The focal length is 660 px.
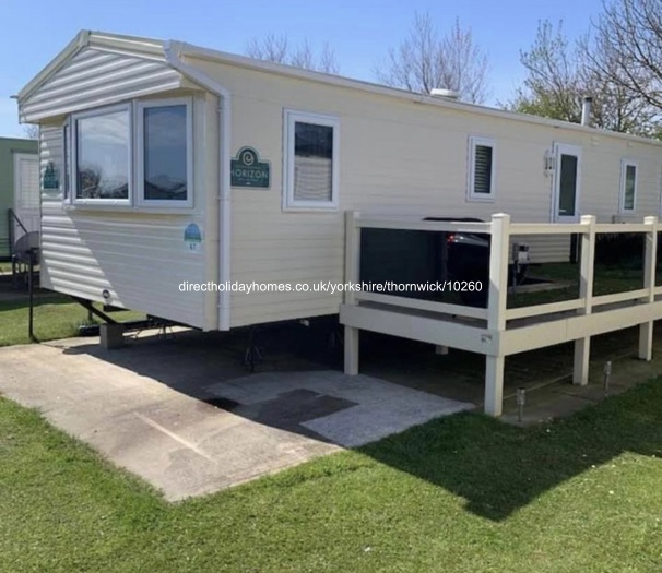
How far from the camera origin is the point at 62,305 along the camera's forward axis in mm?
10164

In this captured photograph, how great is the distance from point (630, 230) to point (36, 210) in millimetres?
13555

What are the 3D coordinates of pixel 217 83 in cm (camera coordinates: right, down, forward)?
(-86, -154, 498)

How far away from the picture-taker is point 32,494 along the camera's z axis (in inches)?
138

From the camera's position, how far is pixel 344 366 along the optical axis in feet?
20.5

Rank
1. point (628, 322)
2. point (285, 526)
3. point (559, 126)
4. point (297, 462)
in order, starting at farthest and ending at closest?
point (559, 126)
point (628, 322)
point (297, 462)
point (285, 526)

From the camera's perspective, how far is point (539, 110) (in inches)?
701

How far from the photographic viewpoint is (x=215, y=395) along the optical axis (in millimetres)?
5414

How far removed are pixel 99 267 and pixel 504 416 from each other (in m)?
4.11

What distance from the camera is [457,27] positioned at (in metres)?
20.6

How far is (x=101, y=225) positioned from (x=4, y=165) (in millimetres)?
10033

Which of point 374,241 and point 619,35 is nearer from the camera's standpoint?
point 374,241

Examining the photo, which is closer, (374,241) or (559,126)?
(374,241)

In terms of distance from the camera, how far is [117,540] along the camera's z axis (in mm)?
3043

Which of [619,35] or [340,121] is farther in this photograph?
[619,35]

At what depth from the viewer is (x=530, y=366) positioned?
21.8ft

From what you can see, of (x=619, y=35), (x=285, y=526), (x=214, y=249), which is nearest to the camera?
(x=285, y=526)

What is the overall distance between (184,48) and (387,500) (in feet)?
11.3

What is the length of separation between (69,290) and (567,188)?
6.59 meters

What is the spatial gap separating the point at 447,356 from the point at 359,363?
1036 mm

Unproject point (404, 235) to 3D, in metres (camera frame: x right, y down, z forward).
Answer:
(0.66, -0.46, 5.91)

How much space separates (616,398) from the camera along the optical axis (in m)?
5.39

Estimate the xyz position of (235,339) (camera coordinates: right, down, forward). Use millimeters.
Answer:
(-1112, 623, 7641)
